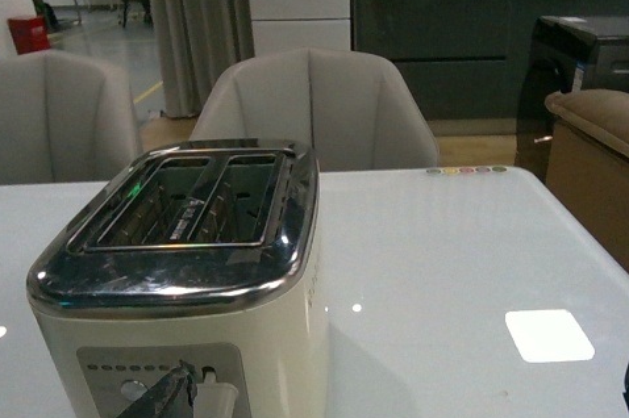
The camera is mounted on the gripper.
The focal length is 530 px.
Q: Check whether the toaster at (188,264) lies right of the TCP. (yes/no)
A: no
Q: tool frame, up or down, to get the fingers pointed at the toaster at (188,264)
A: down
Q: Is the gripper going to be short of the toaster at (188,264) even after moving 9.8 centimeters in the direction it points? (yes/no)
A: yes
